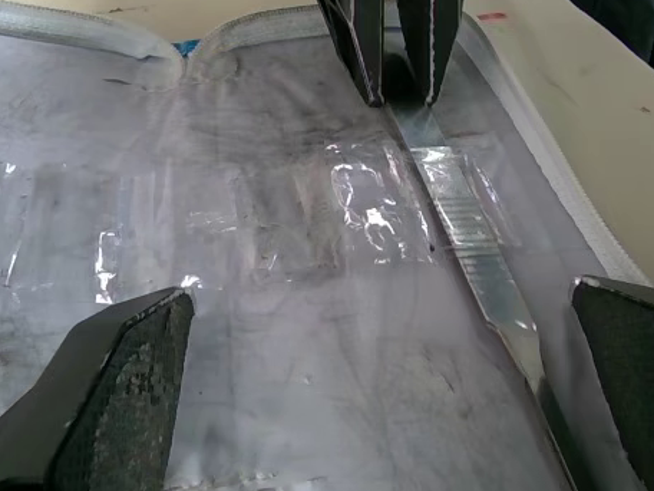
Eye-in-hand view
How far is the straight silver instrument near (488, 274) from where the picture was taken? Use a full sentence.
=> The range from the camera to the straight silver instrument near (488, 274) is 108 millimeters.
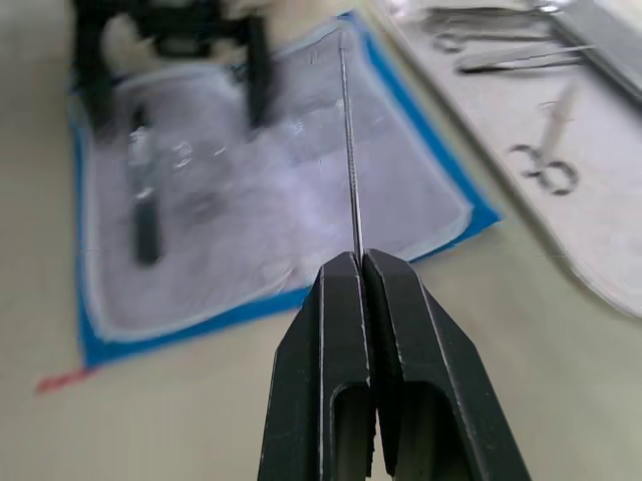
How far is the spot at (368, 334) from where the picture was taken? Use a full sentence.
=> The range from the camera to the spot at (368, 334) is 64 millimeters.
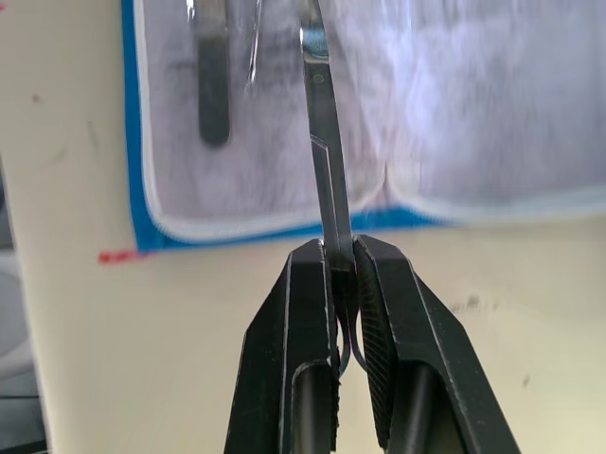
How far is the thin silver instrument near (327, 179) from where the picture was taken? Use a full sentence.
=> The range from the camera to the thin silver instrument near (327, 179) is 106 millimeters.
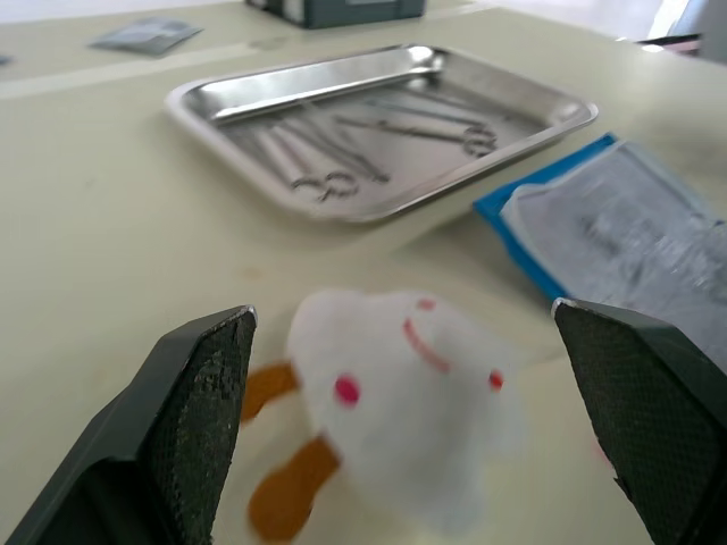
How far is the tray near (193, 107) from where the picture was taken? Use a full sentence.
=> The range from the camera to the tray near (193, 107) is 317 millimeters.
